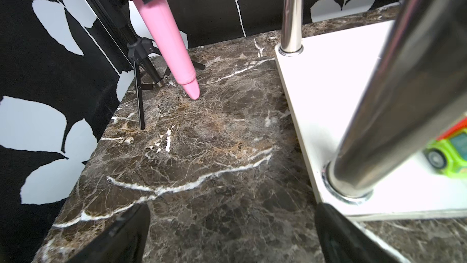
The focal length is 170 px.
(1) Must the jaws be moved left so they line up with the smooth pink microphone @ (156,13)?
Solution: yes
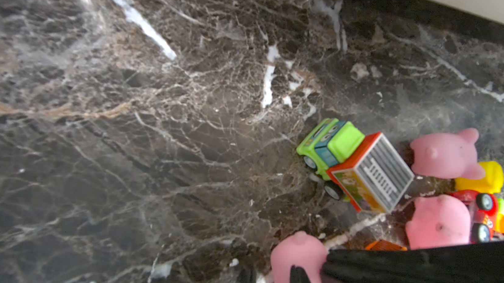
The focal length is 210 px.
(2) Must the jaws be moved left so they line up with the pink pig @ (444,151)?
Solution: no
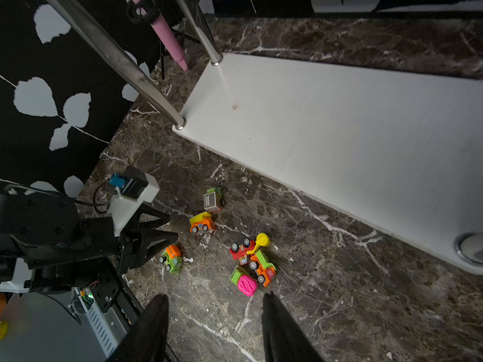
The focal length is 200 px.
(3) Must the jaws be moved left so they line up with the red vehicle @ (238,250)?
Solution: no
